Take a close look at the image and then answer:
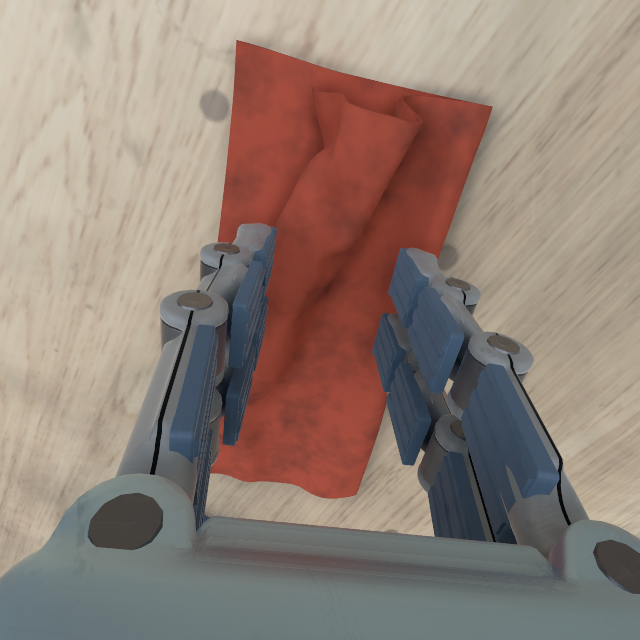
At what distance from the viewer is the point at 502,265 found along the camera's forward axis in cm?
20.8

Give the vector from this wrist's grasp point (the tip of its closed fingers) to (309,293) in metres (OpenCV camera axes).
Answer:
(-0.008, -0.011, 0.031)

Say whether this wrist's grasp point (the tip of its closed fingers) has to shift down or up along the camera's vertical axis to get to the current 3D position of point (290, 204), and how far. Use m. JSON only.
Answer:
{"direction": "up", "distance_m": 0.046}

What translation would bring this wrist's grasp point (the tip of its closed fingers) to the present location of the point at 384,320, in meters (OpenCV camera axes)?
(0.022, 0.000, 0.018)

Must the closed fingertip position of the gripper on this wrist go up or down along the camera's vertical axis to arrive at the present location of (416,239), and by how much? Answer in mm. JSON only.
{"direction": "up", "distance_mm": 36}

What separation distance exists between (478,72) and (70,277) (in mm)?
205

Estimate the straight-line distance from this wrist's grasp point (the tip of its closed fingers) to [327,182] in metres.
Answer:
0.052

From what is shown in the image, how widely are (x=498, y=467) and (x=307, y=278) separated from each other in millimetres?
111

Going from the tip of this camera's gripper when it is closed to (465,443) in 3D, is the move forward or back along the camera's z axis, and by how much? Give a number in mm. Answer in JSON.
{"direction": "back", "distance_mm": 39}

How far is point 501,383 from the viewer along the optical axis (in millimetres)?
88

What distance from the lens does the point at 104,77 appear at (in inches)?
6.50

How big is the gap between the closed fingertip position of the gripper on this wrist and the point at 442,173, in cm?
8.0

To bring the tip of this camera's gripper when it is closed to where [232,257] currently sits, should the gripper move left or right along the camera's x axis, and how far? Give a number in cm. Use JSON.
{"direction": "left", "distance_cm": 2.8}

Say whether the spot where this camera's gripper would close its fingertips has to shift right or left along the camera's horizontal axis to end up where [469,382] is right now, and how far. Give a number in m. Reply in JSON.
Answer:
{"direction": "right", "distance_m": 0.033}

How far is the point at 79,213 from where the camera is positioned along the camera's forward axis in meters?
0.192

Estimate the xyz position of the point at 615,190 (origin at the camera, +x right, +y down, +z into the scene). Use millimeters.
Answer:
(133, -58, 190)

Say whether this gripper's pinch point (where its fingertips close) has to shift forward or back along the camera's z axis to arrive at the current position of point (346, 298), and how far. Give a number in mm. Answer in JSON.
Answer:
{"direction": "forward", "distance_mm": 64}

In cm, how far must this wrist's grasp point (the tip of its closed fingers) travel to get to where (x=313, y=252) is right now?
3.3

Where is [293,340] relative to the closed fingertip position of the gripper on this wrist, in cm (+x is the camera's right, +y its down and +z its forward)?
(-1.6, 1.0, 5.8)

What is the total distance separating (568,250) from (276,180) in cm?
14.3
